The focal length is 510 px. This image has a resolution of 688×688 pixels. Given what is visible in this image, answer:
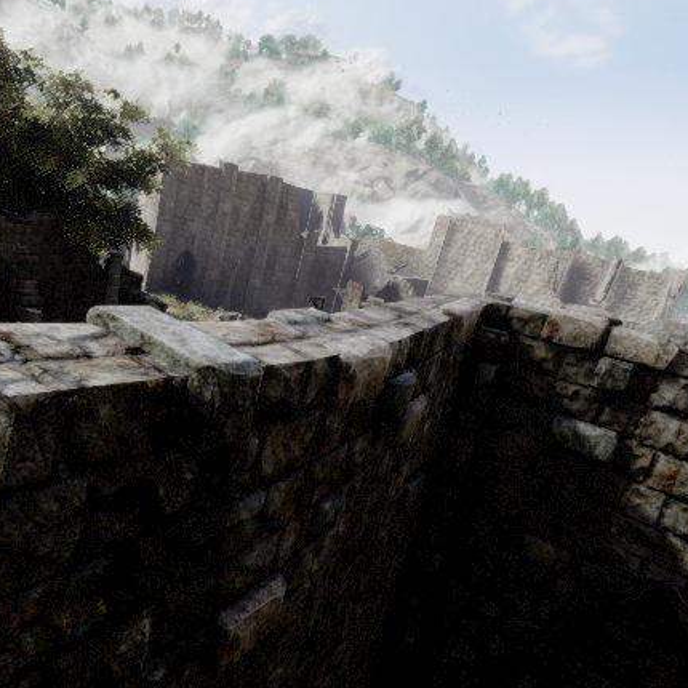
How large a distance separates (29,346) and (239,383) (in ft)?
2.55

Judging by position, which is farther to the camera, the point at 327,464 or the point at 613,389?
the point at 613,389

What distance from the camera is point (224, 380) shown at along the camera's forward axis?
77.6 inches

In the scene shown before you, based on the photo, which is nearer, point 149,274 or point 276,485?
point 276,485

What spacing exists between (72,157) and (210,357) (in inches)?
868

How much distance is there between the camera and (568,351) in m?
6.61

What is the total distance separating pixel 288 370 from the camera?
257 centimetres

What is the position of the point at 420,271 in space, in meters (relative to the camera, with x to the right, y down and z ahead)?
(7.08, -6.97, 50.53)

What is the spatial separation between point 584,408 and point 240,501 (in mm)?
5282

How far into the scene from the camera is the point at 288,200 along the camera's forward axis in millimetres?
47418

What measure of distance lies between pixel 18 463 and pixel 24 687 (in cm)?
101

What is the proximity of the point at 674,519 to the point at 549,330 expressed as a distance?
2.56 metres

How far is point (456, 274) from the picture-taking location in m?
49.2

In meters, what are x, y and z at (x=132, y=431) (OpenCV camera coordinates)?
(-0.77, 0.31, 1.77)

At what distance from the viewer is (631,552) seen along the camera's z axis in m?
6.49

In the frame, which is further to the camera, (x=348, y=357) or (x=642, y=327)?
(x=642, y=327)

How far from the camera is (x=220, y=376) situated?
76.6 inches

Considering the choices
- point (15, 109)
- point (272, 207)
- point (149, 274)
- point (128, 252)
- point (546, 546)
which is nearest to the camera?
point (546, 546)

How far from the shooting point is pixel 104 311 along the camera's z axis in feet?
7.18

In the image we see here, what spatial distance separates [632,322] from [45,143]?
42600 millimetres

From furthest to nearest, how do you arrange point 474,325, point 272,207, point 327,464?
point 272,207
point 474,325
point 327,464

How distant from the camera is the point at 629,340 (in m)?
6.29

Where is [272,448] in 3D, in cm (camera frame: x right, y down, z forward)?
(-39, 57, 272)
